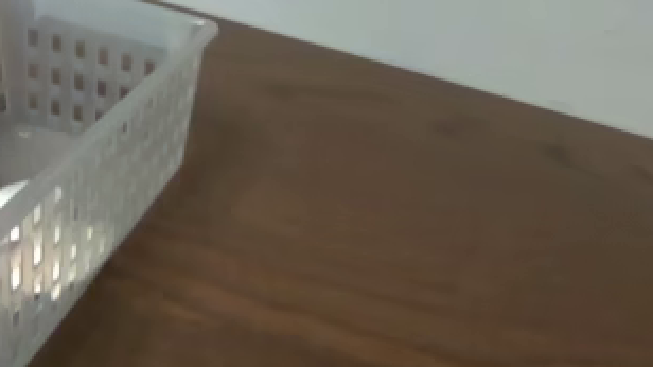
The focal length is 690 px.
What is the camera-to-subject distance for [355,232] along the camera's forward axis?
0.408 m

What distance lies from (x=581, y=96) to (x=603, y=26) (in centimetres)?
6.6

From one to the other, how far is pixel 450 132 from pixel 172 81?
0.839ft

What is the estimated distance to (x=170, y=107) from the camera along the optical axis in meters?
0.363

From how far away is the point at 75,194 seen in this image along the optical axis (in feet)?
0.927

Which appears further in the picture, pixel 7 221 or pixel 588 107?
pixel 588 107

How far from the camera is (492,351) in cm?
34.7

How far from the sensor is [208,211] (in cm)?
40.2

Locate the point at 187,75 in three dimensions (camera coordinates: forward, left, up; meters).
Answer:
(0.369, 0.070, 0.056)

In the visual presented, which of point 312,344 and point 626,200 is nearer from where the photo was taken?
point 312,344

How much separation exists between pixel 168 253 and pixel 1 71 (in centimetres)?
13.5

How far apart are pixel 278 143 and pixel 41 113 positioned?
0.142 meters

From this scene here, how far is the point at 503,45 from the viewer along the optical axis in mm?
572

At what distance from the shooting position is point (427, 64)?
23.52 inches

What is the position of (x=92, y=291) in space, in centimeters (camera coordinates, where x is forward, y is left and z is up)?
(33.5, 10.5, -4.9)

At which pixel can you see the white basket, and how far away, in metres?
[34, 111], 0.423 metres

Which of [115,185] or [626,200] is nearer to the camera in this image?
[115,185]

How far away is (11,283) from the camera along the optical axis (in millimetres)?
258
